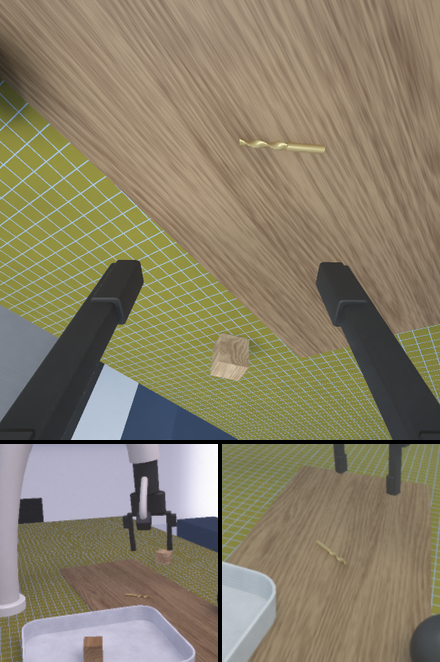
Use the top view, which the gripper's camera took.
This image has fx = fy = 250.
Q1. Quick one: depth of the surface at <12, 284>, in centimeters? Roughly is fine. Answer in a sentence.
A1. The surface at <12, 284> appears at a camera distance of 33 cm.

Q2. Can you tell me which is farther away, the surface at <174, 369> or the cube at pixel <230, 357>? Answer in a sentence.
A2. In this photo, of the surface at <174, 369> and the cube at pixel <230, 357>, the more distant one is the surface at <174, 369>.

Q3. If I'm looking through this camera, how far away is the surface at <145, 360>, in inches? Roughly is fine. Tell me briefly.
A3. The surface at <145, 360> sits 17 in from the camera.

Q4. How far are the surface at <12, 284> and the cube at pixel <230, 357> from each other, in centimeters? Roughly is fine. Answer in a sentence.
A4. As the crow flies, the surface at <12, 284> to the cube at pixel <230, 357> is 29 cm.

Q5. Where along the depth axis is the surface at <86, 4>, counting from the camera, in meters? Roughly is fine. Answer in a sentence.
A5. In camera coordinates, the surface at <86, 4> has a depth of 0.15 m.

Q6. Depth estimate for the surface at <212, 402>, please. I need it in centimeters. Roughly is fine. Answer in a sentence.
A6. Measured from the camera, the surface at <212, 402> is 51 cm away.

